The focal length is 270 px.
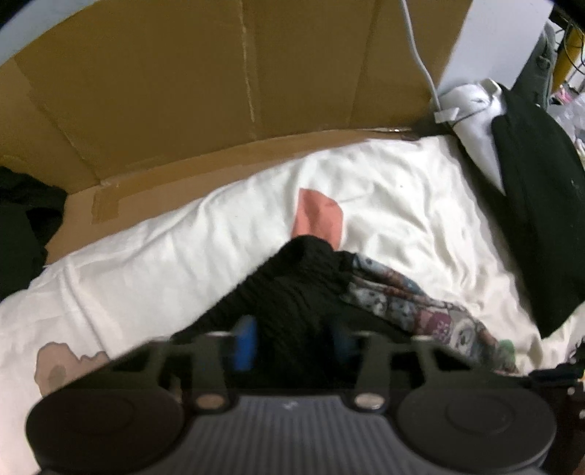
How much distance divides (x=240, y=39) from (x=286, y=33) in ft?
0.131

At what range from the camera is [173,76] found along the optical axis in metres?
0.187

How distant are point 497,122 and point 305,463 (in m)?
0.357

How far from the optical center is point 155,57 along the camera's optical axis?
6.38 inches

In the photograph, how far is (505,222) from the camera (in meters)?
0.233

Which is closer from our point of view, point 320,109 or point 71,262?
point 71,262

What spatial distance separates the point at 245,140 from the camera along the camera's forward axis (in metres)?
0.290

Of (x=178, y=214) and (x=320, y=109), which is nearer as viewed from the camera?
(x=178, y=214)

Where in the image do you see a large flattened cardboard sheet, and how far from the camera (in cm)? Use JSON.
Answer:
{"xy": [219, 84], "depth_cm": 21.2}

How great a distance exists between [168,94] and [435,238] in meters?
0.288

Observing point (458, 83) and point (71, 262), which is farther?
point (458, 83)

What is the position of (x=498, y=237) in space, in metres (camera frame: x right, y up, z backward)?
(0.234, 0.024, -0.242)

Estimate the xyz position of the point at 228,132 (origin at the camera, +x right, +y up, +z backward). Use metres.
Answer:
(-0.069, 0.139, -0.271)

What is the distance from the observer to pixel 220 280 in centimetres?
21.3

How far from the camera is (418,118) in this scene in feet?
0.982

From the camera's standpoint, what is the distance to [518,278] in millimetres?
220

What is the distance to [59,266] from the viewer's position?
0.206 m
